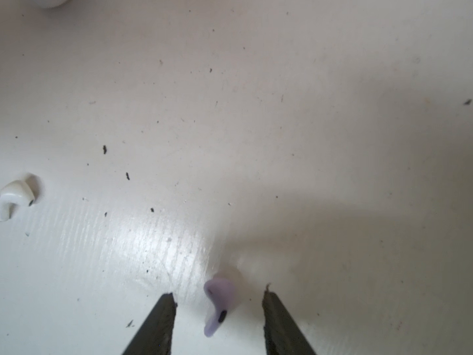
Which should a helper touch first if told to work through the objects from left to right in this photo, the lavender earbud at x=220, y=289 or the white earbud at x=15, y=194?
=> The white earbud.
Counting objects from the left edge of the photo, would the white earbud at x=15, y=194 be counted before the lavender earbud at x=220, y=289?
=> Yes.
